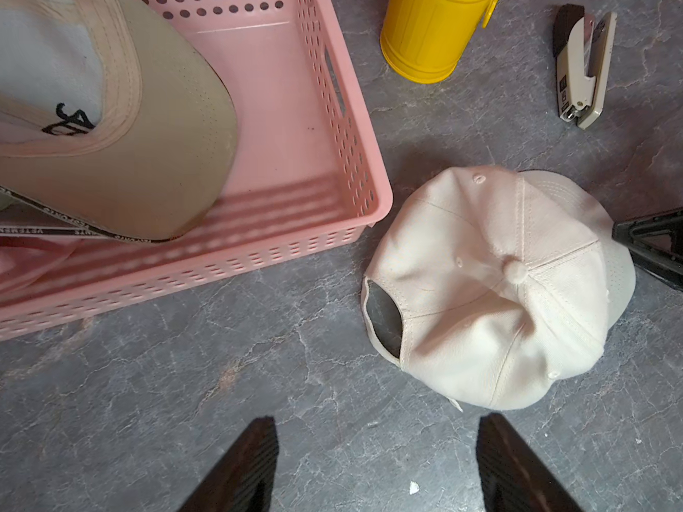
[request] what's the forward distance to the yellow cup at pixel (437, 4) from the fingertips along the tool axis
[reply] 28.8 centimetres
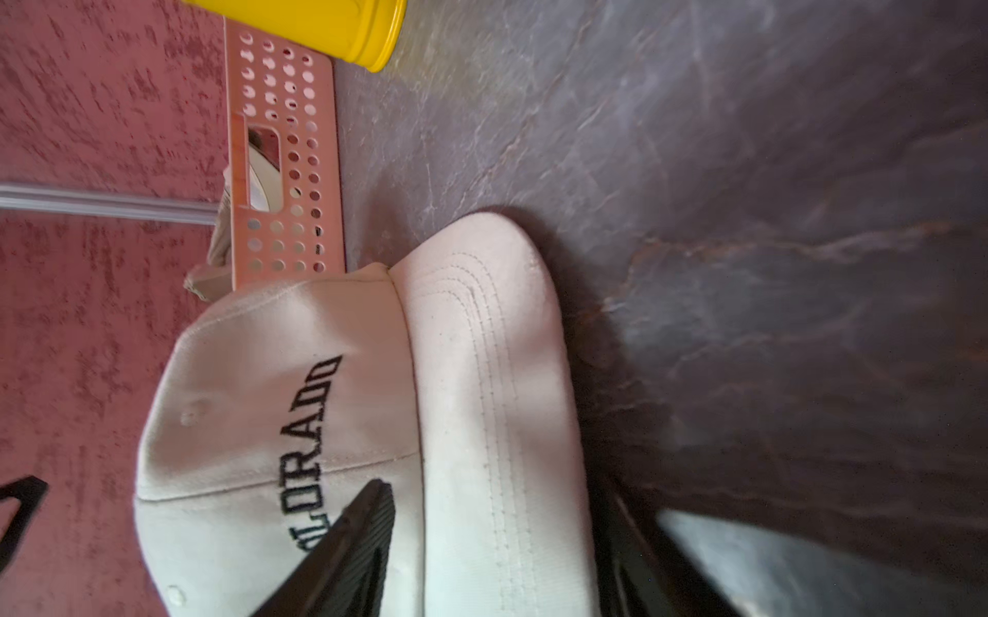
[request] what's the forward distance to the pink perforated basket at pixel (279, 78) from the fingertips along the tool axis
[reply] 27.8 centimetres
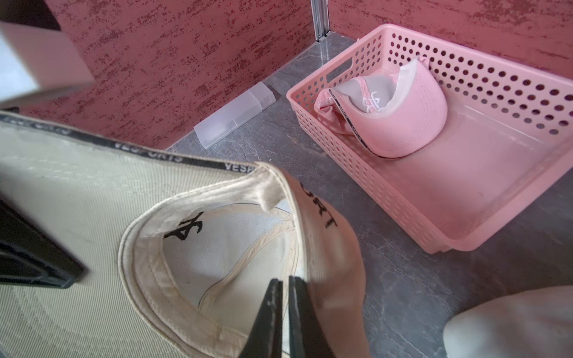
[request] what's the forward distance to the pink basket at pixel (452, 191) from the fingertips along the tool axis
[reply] 19.3 centimetres
